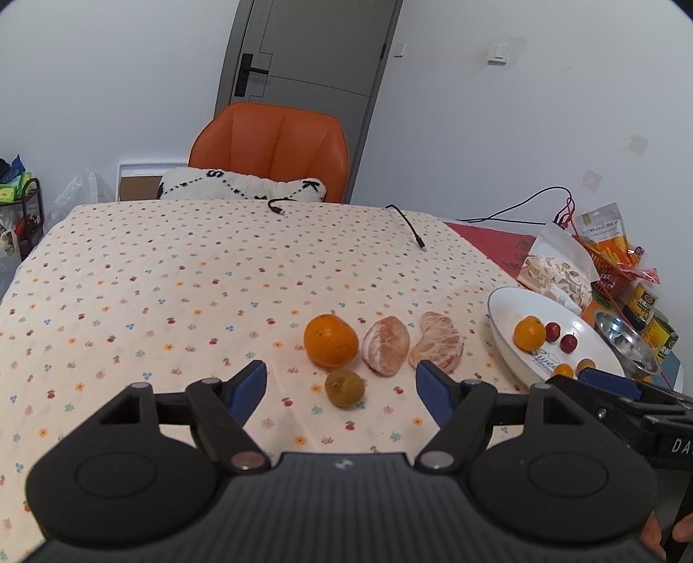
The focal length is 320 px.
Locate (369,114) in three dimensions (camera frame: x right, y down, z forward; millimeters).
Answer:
(155, -1029, 1702)

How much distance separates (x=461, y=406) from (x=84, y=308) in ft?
0.989

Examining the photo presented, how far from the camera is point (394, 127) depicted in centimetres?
153.1

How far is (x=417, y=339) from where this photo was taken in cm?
30.7

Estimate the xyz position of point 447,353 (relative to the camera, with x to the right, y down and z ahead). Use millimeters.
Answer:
(90, 56, 266)

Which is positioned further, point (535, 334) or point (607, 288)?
point (607, 288)

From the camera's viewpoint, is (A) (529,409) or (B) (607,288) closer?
(A) (529,409)

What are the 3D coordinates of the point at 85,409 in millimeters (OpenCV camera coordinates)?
(-171, 79, 150)

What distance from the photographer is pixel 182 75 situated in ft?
3.836

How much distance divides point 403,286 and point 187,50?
62.58 inches

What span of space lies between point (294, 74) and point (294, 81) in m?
0.040

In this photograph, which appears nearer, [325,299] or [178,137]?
[325,299]

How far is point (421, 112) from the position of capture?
1339 mm

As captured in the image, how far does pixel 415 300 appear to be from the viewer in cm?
36.7

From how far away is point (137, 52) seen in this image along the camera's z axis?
980mm

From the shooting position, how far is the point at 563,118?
29.23 inches

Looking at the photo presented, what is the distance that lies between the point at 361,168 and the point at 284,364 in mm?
1794

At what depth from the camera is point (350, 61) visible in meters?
1.464

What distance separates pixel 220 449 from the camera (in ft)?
0.205

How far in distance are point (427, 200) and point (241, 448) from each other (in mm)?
1435

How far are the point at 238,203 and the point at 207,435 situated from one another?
491 mm

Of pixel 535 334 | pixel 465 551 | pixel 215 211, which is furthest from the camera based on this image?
pixel 215 211

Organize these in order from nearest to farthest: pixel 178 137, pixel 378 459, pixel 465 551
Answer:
pixel 465 551 < pixel 378 459 < pixel 178 137
